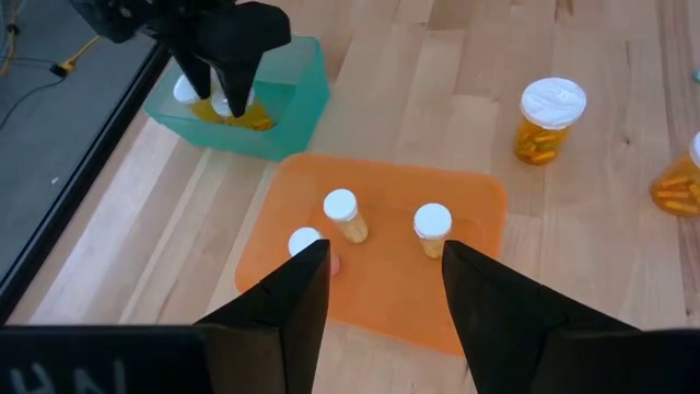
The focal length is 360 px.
Straight-line range from the fingertips to the orange bin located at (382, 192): 21.5 cm.
